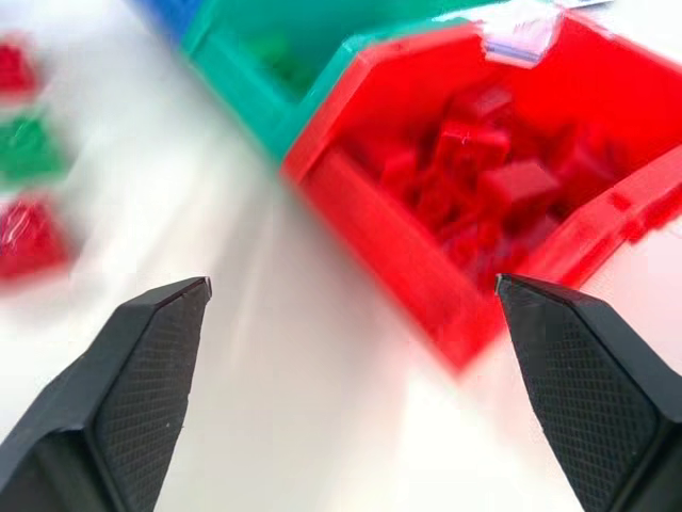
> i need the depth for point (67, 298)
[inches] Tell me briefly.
In this image, the depth of point (67, 298) is roughly 7.2 inches.
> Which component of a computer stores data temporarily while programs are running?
Random-access memory (RAM).
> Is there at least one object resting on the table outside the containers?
Yes, there is.
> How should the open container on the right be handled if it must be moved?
Keep it level and grip it firmly by its walls so that its contents do not spill.
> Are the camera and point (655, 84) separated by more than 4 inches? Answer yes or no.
yes
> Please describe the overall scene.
Open plastic bins, including a red one and a green one, stand on a pale surface, and the red bin holds a number of red pieces. A few small red and green items lie blurred at the left edge. Two dark gripper fingers extend into view from the lower corners.
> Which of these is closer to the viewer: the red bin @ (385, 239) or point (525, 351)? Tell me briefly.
Weighing the red bin @ (385, 239) against point (525, 351) for camera distance, the nearer is point (525, 351).
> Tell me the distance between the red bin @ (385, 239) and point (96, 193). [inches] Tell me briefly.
The red bin @ (385, 239) and point (96, 193) are 6.2 inches apart.
